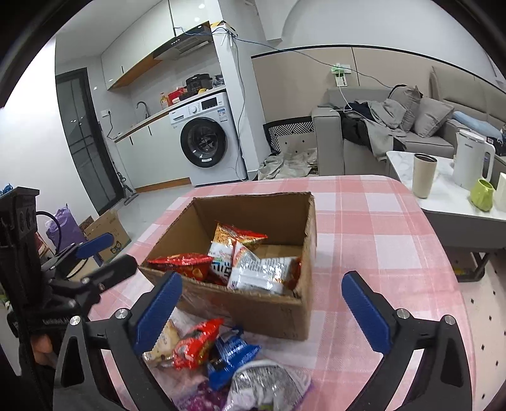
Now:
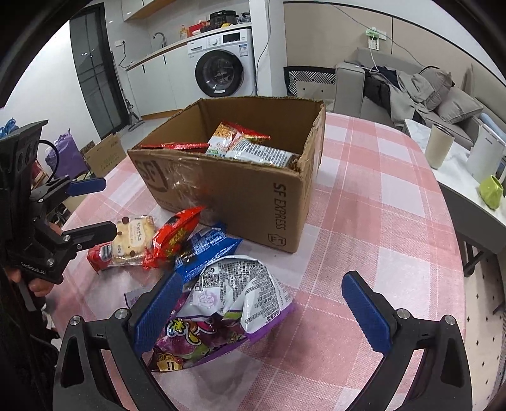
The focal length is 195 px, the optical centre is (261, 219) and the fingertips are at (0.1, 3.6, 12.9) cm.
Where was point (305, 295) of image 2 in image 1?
[320, 372]
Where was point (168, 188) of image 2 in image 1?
[183, 299]
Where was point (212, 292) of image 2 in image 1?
[246, 393]
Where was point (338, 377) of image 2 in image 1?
out of view
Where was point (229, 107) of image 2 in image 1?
[223, 207]
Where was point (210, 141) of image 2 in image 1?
[212, 247]
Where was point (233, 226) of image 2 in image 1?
[249, 327]
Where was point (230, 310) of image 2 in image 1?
[263, 403]
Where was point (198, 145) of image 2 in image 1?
[203, 259]
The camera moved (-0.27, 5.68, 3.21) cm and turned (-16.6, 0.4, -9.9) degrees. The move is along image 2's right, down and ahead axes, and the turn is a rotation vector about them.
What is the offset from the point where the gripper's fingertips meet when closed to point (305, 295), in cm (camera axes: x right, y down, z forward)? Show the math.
Match in image 1: (320, 372)
Lens distortion: too large to triangulate
Estimated depth ≈ 18.2 cm
Right of the camera ≈ 4.4 cm
Down from the camera ≈ 7.7 cm
Offset = (right, down, depth) - fingertips = (4.4, 7.7, 18.2) - (0.1, 3.6, 12.9) = (4.3, 4.1, 5.3) cm
Would the fingertips close on that exact spot? no
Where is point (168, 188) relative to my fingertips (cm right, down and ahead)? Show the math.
Match in image 1: (183, 299)
Lens distortion: too large to triangulate
Estimated depth ≈ 21.6 cm
Right of the camera ≈ -11.4 cm
Down from the camera ≈ -3.8 cm
Offset = (right, down, depth) - fingertips = (-11.4, -3.8, 21.6) - (0.1, 3.6, 12.9) = (-11.5, -7.4, 8.7) cm
Would the fingertips close on that exact spot? no
